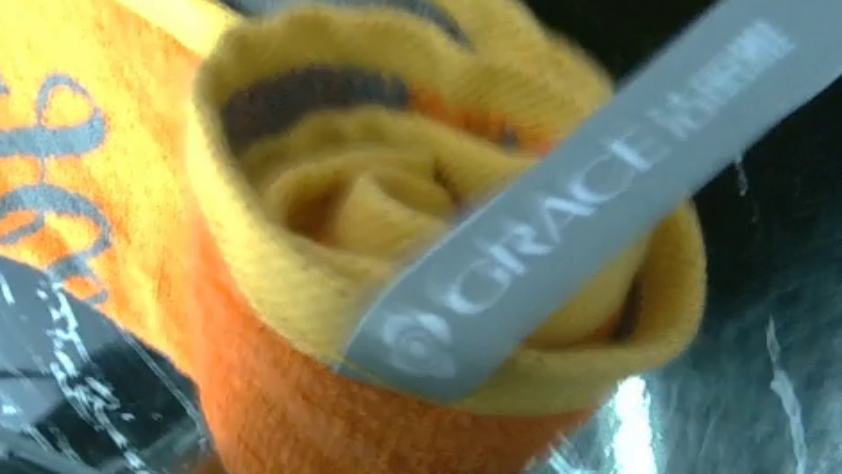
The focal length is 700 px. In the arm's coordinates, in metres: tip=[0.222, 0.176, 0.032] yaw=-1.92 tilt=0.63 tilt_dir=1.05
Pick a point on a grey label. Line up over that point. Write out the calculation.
Grey label: pixel (812, 11)
Where the gripper would land: (403, 367)
Offset right in the image ≈ 0.052 m
Offset up in the image ≈ 0.094 m
Image right, in the arm's axes = (cos(yaw), sin(yaw)) = (cos(-1.92), sin(-1.92)) = (-0.342, -0.940)
Image up, in the arm's axes = (-sin(yaw), cos(yaw)) = (0.940, -0.342)
Move = offset right · image right + offset up · image up = 0.052 · (-0.342, -0.940) + 0.094 · (0.940, -0.342) = (0.071, -0.081) m
New position = tip + move = (0.222, 0.176) + (0.071, -0.081) = (0.293, 0.095) m
Length of the move = √(0.071² + (-0.081)²) = 0.108 m
Already lined up (within 0.02 m)? 0.108 ≥ 0.02, so no
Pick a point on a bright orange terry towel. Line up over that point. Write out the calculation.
Bright orange terry towel: pixel (227, 201)
Where the gripper would land: (403, 367)
Offset right in the image ≈ 0.009 m (measured in the arm's xy plane; from this camera angle, the point appears left of the landing spot)
Offset up in the image ≈ 0.078 m
Image right, in the arm's axes = (cos(yaw), sin(yaw)) = (cos(-1.92), sin(-1.92)) = (-0.342, -0.940)
Image up, in the arm's axes = (-sin(yaw), cos(yaw)) = (0.940, -0.342)
Move = offset right · image right + offset up · image up = 0.009 · (-0.342, -0.940) + 0.078 · (0.940, -0.342) = (0.070, -0.035) m
New position = tip + move = (0.222, 0.176) + (0.070, -0.035) = (0.292, 0.141) m
Length of the move = √(0.070² + (-0.035)²) = 0.078 m
Already lined up (within 0.02 m)? 0.078 ≥ 0.02, so no
